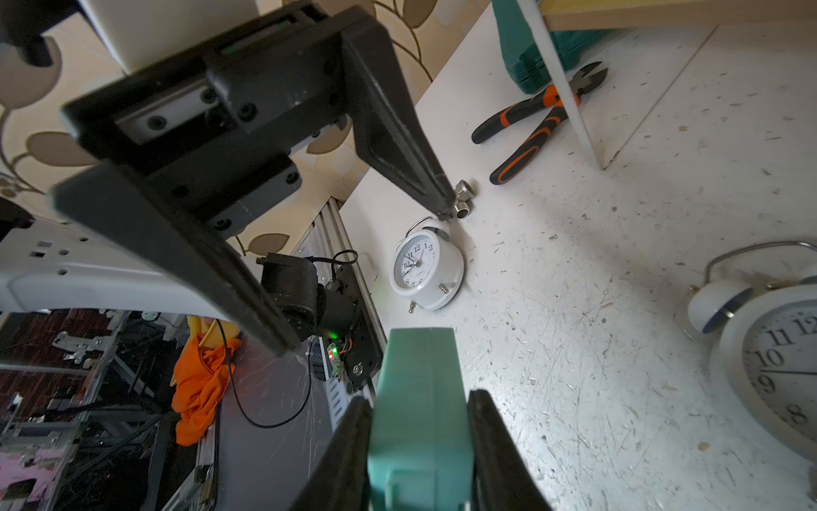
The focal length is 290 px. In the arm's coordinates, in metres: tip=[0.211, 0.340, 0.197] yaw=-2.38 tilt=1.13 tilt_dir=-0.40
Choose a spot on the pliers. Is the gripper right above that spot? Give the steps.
Pliers: pixel (529, 152)
Where the gripper would land: (572, 420)
Offset right in the picture ≈ 0.019 m (as if seen from straight overhead; perspective puts the point's pixel left of the landing spot)
Offset up in the picture ≈ 0.239 m
Picture right, in the arm's axes = (cos(yaw), sin(yaw)) = (cos(-2.38), sin(-2.38)) = (-0.724, -0.690)
Picture up, in the arm's axes = (-sin(yaw), cos(yaw)) = (0.690, -0.724)
Move = offset right × picture right + offset up × picture up = 0.019 × (-0.724, -0.690) + 0.239 × (0.690, -0.724) = (0.151, -0.186) m
Target = tip + move = (0.211, 0.340) + (0.151, -0.186) = (0.362, 0.154) m
Distance to move = √(0.151² + (-0.186)²) = 0.240 m
Lined up (within 0.02 m)? 0.240 ≥ 0.02, so no
